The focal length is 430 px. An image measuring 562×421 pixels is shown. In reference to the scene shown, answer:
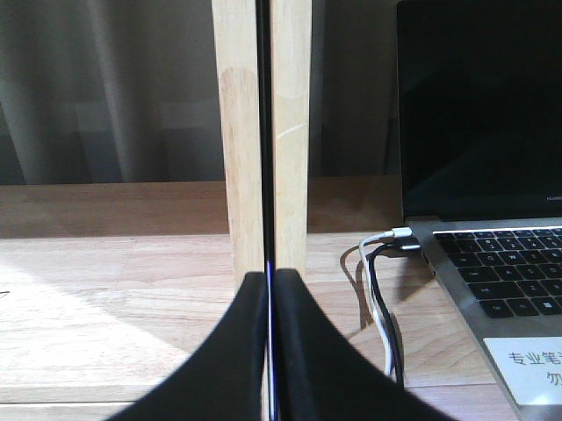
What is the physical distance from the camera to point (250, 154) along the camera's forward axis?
21.1 centimetres

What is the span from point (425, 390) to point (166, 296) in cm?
20.3

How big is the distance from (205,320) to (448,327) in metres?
0.180

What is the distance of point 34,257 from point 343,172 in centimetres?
41.3

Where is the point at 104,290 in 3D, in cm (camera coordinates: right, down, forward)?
(-13.9, 8.2, 36.3)

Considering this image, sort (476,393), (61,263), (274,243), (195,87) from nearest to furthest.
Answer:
1. (274,243)
2. (476,393)
3. (61,263)
4. (195,87)

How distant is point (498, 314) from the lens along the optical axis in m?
0.315

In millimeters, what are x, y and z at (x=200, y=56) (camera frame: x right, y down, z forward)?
(-95, -184, 586)

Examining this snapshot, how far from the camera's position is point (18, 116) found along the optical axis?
1.942 feet

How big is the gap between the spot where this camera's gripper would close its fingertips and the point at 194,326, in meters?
0.223

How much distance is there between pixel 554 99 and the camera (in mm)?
430

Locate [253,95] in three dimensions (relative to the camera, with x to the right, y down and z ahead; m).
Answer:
(-0.008, -0.045, 0.199)

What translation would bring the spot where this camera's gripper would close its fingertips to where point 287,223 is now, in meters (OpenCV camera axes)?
(0.008, -0.014, 0.103)

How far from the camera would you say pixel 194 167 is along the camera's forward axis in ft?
2.145

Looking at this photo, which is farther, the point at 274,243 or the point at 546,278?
the point at 546,278

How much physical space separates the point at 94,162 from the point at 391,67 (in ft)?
1.462

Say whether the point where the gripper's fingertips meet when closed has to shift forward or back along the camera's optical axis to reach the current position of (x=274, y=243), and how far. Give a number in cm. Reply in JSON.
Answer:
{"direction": "forward", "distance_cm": 9.0}

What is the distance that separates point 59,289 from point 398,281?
0.285m

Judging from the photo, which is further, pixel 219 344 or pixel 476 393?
pixel 476 393

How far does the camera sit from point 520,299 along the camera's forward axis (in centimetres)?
32.7

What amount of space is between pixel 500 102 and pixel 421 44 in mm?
97

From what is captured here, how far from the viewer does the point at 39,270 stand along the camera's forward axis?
390 mm

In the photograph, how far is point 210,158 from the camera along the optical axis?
2.140 feet

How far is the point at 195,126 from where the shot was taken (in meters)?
0.632

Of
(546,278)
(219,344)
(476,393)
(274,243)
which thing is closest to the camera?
(219,344)

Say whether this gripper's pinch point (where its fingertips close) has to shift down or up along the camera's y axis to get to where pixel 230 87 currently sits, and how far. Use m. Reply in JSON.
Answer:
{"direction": "up", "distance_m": 0.078}

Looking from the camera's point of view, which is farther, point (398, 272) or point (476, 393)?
point (398, 272)
